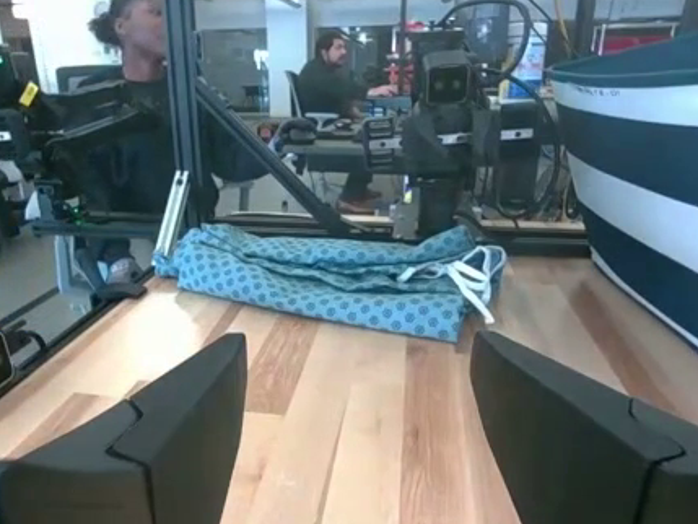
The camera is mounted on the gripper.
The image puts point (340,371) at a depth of 45.7 cm.
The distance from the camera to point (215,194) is 77.9 cm.
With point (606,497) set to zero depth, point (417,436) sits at 31.1 cm.
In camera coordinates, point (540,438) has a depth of 8.2 cm.
